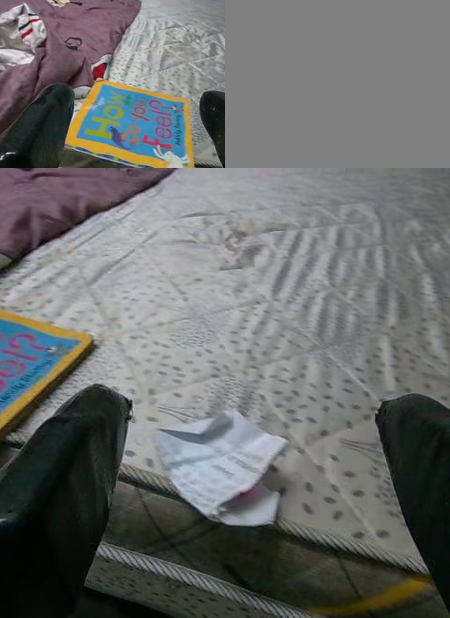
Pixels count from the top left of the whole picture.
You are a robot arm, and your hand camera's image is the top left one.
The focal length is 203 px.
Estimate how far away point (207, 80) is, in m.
0.469
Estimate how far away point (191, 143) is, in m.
0.310
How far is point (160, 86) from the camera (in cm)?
43.4
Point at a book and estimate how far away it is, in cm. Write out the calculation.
Position in the image: (134, 129)
Opposite edges: (76, 114), (192, 140)
Size in the image = sqrt((192 - 76)**2 + (140 - 114)**2) = 119 px
Actual size ~ 18.7 cm
Depth = focal length * actual size / size in the image = 203 * 18.7 / 119 = 31.9 cm
